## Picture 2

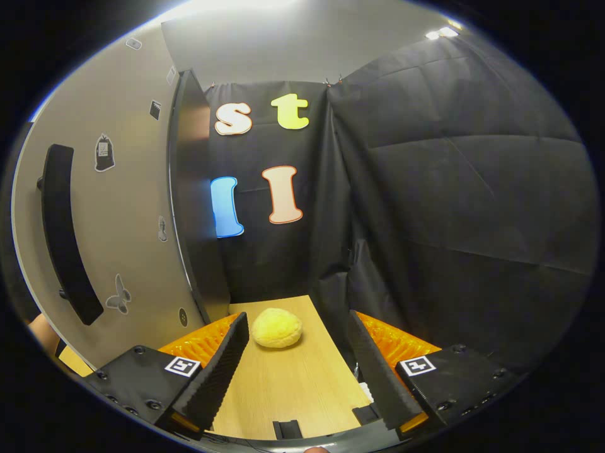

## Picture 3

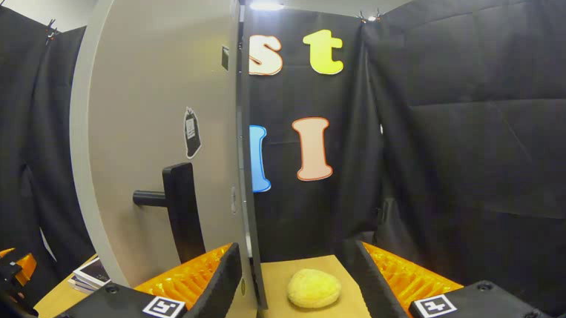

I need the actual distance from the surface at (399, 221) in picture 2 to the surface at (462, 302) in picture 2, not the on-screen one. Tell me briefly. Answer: They're about 37.5 cm apart.
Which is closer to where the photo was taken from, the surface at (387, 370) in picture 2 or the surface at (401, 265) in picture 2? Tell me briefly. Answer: It looks like the surface at (387, 370) in picture 2 is nearer.
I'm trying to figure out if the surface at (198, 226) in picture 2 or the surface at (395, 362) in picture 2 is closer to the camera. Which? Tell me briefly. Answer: That's the surface at (395, 362) in picture 2.
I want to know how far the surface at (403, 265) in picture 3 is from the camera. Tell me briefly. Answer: Looks like 10.4 cm.
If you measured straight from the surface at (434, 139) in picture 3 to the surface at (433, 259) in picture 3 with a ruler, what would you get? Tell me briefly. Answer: Close to 49.5 cm.
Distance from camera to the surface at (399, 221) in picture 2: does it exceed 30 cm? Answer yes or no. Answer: yes
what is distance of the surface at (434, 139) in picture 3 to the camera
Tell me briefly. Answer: Estimated at 69.1 cm.
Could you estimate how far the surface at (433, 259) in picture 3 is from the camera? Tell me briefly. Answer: Somewhere near 66.4 cm.
